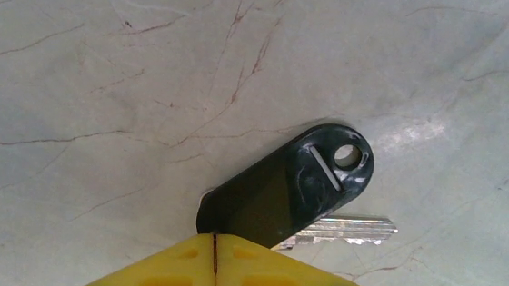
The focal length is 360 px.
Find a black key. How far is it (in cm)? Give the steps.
Position in the image: (286, 189)
Edges: (264, 158), (307, 226)
Size in pixels = sqrt((307 - 264)**2 + (226 - 158)**2) = 80 px
True size ~ 2.2 cm
Distance from the camera = focal length * true size / size in pixels = 360 * 2.2 / 80 = 9.9 cm
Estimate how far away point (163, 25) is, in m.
0.081
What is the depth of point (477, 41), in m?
0.081
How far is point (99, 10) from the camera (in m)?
0.080
